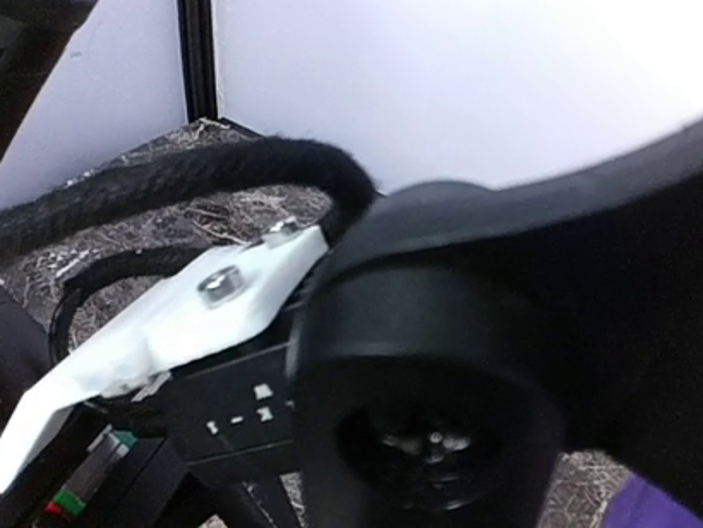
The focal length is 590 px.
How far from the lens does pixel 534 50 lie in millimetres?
409

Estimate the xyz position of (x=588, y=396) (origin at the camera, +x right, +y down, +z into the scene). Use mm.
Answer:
(20, 11, 45)

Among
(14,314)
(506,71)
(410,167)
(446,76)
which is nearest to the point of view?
(14,314)

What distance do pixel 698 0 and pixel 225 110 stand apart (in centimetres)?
54.8

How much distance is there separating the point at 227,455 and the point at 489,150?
43.1cm

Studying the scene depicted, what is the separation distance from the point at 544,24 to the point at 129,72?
457 mm

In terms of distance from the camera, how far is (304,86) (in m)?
0.596

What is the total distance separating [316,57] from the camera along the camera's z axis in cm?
56.5

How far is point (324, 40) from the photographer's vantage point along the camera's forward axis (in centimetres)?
54.7

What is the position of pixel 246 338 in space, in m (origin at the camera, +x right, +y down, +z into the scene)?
(-0.015, 0.010, 0.080)

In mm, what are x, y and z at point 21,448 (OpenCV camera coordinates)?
(-63, 33, 96)

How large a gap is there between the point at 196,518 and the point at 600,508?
0.871 ft

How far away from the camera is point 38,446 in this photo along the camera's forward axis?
99 millimetres

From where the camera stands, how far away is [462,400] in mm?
44

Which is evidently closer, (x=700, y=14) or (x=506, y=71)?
(x=700, y=14)

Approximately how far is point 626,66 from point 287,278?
0.373 m

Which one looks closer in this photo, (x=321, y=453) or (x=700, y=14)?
(x=321, y=453)

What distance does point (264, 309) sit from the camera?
0.080 m

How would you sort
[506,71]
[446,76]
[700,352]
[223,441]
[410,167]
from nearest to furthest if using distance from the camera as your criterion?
[700,352]
[223,441]
[506,71]
[446,76]
[410,167]

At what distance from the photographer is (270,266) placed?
86mm

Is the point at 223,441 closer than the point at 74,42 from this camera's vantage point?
Yes

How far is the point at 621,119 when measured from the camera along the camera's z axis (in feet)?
1.270

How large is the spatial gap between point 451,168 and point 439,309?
48.8 cm
